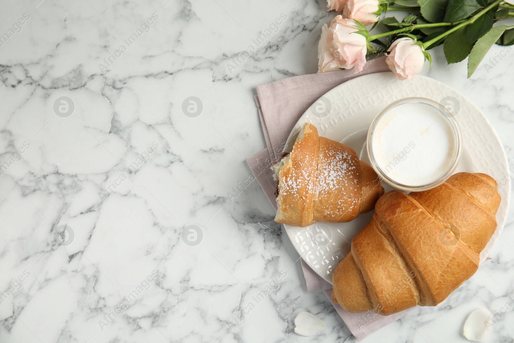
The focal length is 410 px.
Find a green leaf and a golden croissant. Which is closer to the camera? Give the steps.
Green leaf: at (483, 48), depth: about 36.2 cm
Golden croissant: at (418, 247), depth: about 31.1 cm
Comparison: 31.1 < 36.2
Closer: golden croissant
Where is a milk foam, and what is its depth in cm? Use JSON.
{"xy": [413, 144], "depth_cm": 32.5}
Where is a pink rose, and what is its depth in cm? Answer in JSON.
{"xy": [341, 46], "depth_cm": 33.9}
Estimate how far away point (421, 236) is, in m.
0.311
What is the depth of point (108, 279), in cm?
41.8
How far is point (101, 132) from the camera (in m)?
0.415
